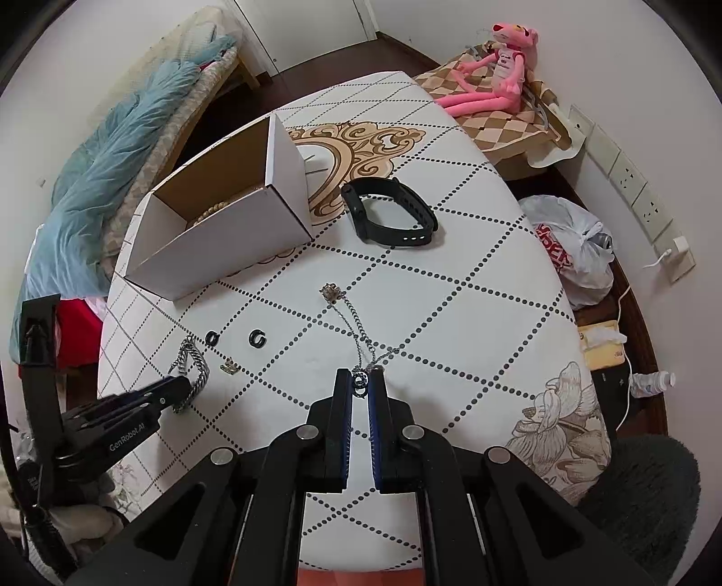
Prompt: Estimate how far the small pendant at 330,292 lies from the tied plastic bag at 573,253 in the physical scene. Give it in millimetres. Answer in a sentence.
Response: The distance from the tied plastic bag at 573,253 to the small pendant at 330,292 is 479 mm.

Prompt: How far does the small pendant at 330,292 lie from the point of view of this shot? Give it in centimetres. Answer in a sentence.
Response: The distance from the camera to the small pendant at 330,292 is 20.1 cm.

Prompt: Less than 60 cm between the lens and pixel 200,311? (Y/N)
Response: Y

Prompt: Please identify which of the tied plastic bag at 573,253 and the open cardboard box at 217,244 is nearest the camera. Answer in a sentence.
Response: Of the two, the tied plastic bag at 573,253 and the open cardboard box at 217,244, the one nearest the camera is the open cardboard box.

